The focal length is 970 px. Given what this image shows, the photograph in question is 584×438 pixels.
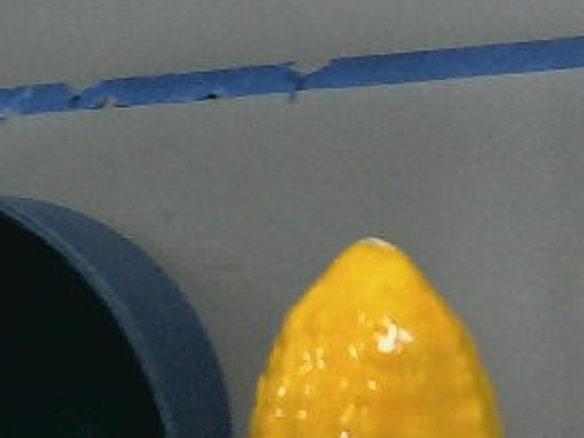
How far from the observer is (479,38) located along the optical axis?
1.046 feet

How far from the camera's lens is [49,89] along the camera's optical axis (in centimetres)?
34.1

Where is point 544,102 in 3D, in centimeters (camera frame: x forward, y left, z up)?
(31.6, -8.2, 3.8)

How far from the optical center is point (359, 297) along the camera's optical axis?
0.469 feet

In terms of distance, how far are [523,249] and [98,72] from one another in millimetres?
157

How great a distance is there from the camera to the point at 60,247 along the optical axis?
249 mm

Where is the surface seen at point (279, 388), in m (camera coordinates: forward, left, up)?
(0.143, 0.002, -0.025)

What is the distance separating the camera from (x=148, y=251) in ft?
1.10

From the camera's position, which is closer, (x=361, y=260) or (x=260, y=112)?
(x=361, y=260)

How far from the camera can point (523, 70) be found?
1.040 feet

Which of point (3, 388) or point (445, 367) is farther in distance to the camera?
point (3, 388)

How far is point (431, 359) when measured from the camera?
0.454 ft

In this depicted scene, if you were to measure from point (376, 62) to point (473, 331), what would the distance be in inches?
3.71

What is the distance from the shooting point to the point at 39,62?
1.123ft

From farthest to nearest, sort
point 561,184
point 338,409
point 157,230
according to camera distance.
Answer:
1. point 157,230
2. point 561,184
3. point 338,409

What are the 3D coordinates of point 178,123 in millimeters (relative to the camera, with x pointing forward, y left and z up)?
(334, 39, 33)

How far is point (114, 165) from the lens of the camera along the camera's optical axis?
0.34m

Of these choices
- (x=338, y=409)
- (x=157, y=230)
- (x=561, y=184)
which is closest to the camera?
(x=338, y=409)

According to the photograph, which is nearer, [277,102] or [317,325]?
[317,325]

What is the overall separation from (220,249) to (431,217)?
2.82 inches

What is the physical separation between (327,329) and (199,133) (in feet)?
0.66

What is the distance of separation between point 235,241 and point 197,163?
3.0cm

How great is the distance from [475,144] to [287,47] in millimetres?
71
